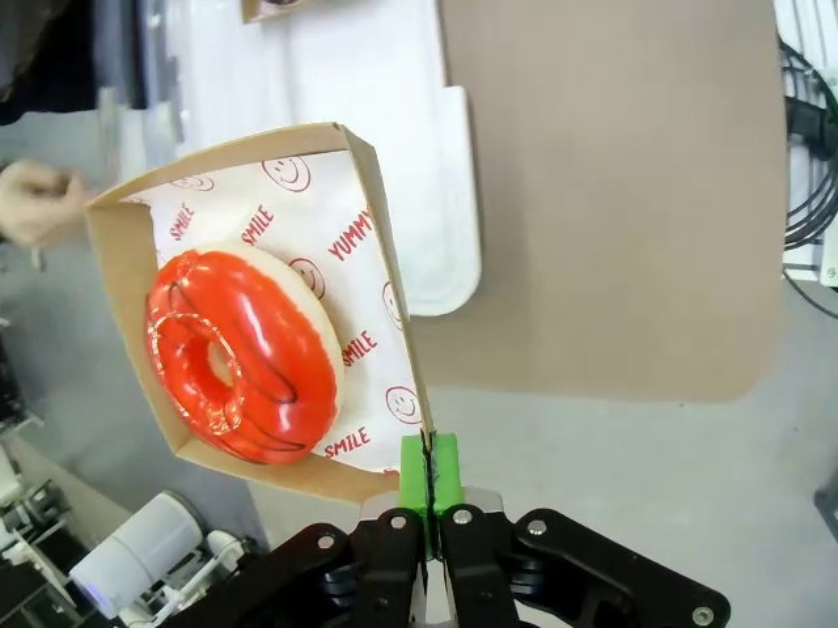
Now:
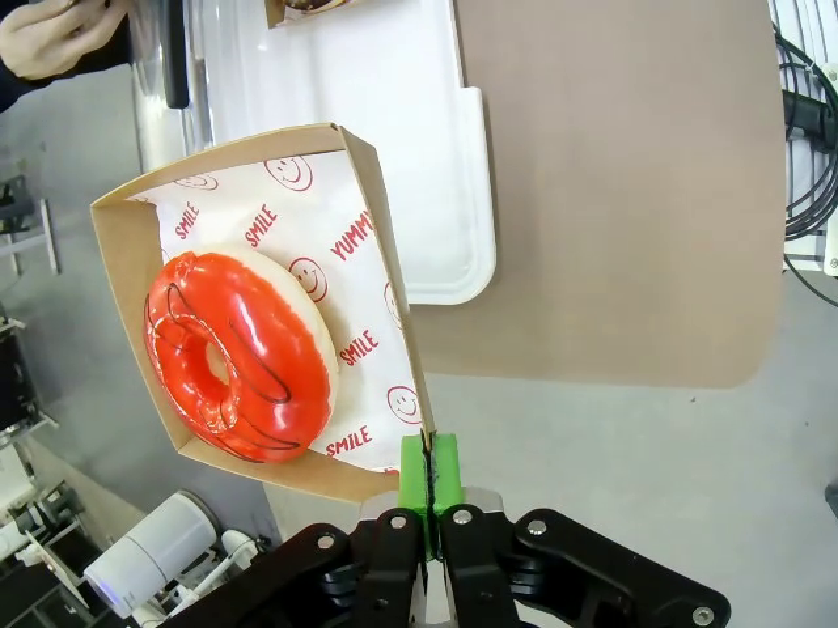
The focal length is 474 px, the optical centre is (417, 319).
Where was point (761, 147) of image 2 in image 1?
[762, 153]
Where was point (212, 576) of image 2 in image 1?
[198, 576]
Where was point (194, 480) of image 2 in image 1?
[180, 480]
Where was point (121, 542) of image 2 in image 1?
[107, 541]
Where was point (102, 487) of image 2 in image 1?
[88, 486]
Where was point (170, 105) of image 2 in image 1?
[133, 106]
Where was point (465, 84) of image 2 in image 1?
[448, 83]
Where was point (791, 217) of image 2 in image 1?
[789, 226]
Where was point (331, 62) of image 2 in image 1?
[309, 59]
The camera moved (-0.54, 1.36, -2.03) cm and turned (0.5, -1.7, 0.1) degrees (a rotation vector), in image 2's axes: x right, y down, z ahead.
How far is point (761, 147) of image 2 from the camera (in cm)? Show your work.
Same point in image 1: (762, 153)
Lens distortion: too large to triangulate
Estimated depth ~ 28.7 cm
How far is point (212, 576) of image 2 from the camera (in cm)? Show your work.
Same point in image 1: (198, 576)
Lens distortion: too large to triangulate
Estimated depth ~ 245.9 cm
